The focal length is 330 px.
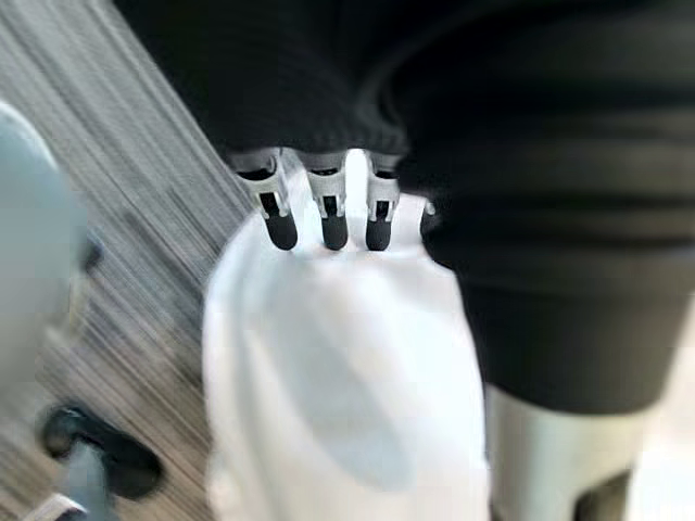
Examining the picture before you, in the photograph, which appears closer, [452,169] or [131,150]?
[452,169]

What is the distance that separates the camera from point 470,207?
6.2 centimetres

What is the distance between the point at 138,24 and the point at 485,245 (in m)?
0.08

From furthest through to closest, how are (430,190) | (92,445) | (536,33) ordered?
(92,445) > (430,190) > (536,33)

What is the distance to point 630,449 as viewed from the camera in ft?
0.21

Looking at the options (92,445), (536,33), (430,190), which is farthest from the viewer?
(92,445)

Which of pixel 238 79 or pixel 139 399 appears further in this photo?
pixel 139 399

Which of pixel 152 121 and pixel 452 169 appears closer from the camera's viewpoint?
pixel 452 169

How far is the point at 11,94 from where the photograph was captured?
417 millimetres

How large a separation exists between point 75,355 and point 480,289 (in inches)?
23.70

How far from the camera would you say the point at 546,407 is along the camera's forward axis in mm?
67

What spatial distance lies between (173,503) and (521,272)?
688 millimetres

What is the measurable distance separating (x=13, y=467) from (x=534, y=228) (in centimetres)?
69.9

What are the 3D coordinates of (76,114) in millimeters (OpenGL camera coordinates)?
(-385, 214, -450)

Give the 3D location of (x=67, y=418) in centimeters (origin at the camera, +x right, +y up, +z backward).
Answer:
(-40.8, -20.9, -46.2)

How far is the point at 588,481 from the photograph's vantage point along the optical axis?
0.07 meters

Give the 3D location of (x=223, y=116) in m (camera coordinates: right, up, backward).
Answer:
(-0.033, 0.038, -0.081)

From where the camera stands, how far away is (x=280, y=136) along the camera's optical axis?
83 mm

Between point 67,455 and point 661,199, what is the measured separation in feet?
2.19

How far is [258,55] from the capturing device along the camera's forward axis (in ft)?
0.20

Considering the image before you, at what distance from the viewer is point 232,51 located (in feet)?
0.20

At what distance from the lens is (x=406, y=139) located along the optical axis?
0.07 m

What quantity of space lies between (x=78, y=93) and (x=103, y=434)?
0.48 m
